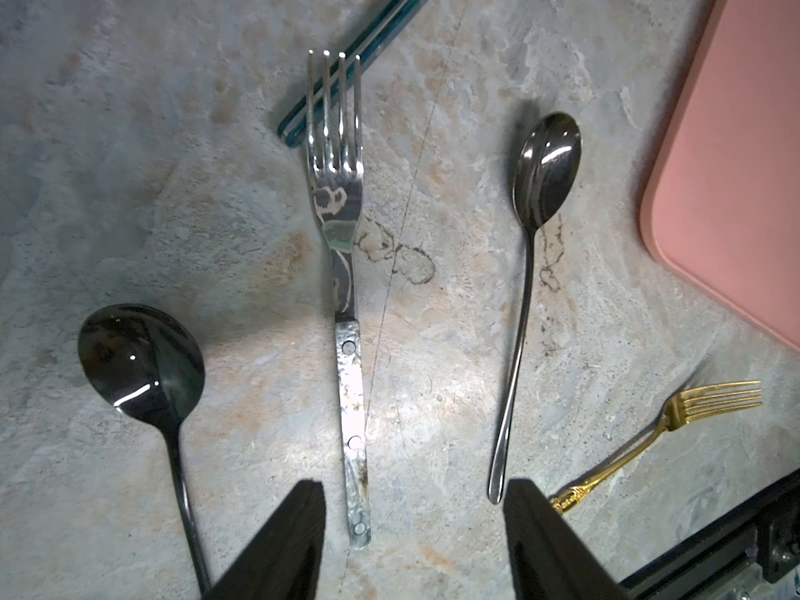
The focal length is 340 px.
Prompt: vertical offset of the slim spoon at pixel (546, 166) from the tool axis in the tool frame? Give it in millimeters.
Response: 69 millimeters up

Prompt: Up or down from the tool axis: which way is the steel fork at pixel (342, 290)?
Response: up

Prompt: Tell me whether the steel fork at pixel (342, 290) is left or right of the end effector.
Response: left

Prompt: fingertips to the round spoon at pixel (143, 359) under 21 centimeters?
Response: yes

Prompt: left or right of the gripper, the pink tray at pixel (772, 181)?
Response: right

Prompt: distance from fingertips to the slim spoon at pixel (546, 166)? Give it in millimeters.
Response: 149 millimeters

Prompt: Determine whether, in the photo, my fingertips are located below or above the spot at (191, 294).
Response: below

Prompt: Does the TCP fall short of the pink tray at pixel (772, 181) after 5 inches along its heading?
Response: yes

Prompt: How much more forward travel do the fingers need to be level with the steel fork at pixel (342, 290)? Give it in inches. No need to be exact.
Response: 3 inches

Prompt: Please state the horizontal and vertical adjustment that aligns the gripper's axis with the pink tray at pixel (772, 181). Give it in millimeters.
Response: 271 millimeters right, then 50 millimeters up

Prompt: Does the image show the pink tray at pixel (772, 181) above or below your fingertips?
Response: above

